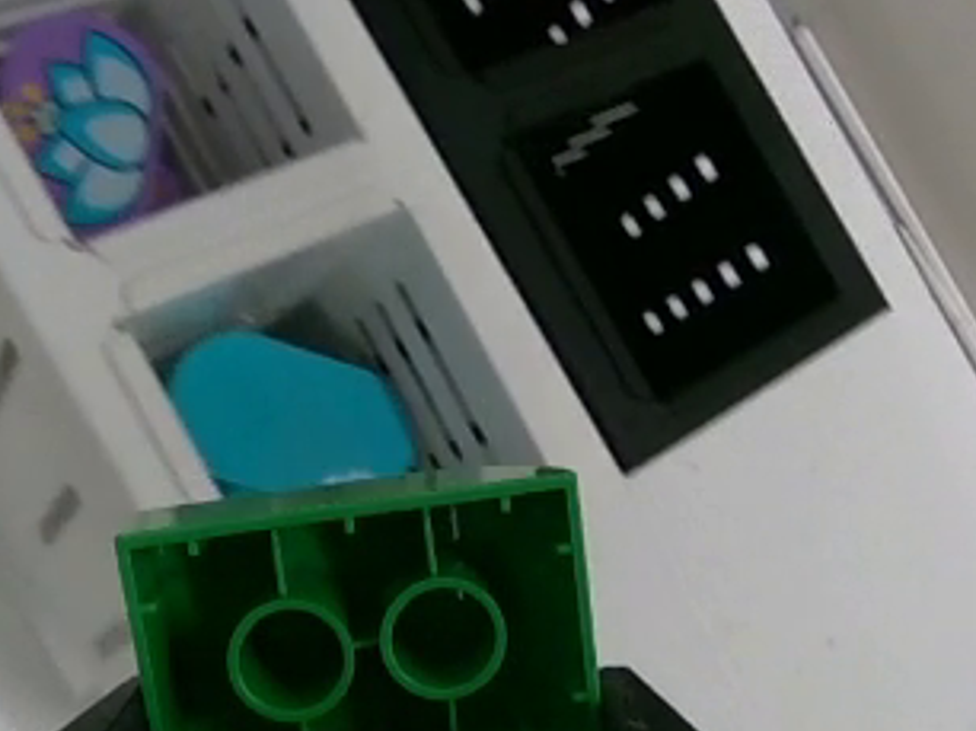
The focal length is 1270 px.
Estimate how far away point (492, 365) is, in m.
0.289
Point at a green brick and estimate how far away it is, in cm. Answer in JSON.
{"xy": [371, 640], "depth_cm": 13.4}
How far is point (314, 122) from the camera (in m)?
0.299
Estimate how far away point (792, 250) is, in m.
0.347
